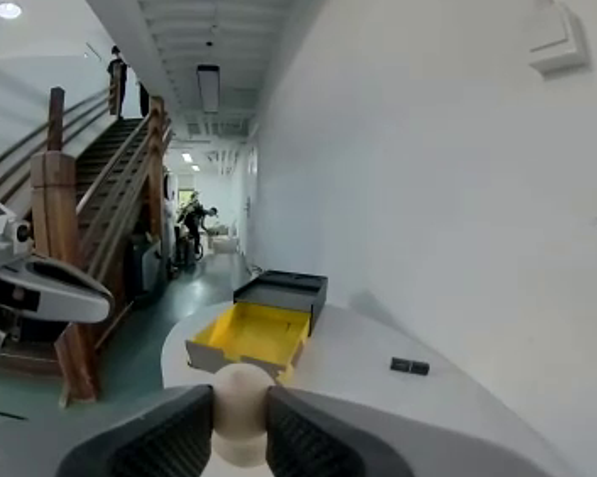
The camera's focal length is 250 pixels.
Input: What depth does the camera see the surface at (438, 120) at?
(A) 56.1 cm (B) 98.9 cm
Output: A
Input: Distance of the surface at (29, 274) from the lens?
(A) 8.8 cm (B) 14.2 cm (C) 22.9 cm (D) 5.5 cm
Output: B
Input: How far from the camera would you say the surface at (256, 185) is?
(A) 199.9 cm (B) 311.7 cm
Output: B
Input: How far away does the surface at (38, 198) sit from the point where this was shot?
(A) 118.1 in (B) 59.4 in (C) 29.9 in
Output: C
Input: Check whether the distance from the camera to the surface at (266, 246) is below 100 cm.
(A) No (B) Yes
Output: A
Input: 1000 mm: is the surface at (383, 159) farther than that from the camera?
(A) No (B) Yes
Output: A
